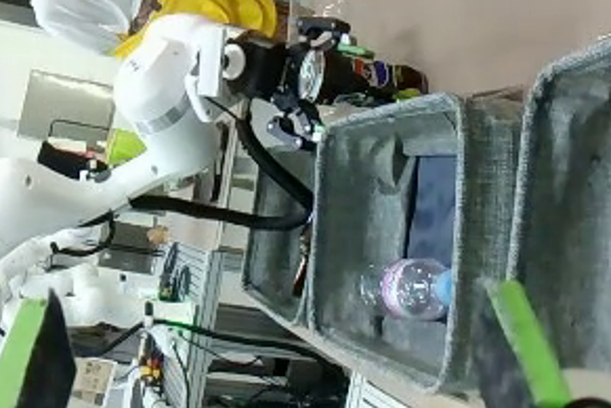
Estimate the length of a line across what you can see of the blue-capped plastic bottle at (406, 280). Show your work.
True span ≈ 5.3 cm
Edge pixels: (406, 259), (406, 318)
Apparent span = 318 - 259 = 59 px
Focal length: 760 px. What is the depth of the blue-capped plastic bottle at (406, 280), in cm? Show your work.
Distance = focal length * true span / apparent span = 760 * 5.3 / 59 = 68.3 cm
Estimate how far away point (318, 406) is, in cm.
244.7
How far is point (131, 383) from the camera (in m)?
2.875
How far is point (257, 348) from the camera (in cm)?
243.8
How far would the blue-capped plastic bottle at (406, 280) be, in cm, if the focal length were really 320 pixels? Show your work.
Distance = focal length * true span / apparent span = 320 * 5.3 / 59 = 28.7 cm
